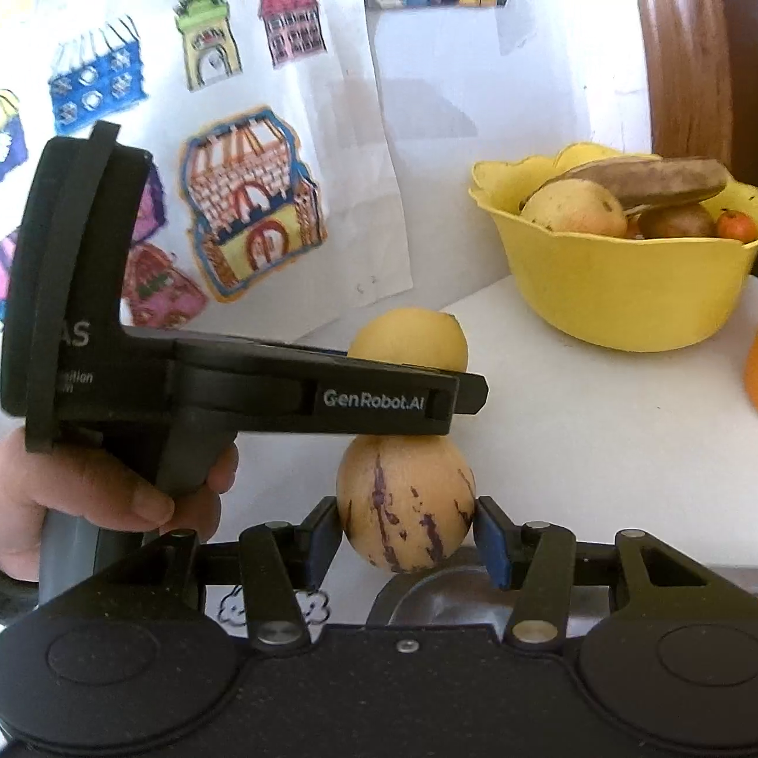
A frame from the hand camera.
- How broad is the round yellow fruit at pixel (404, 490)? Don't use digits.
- Forty millimetres.
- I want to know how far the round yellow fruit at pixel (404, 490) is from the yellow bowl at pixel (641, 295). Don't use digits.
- One hundred seventy-one millimetres.
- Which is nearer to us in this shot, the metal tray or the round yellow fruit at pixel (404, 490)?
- The round yellow fruit.
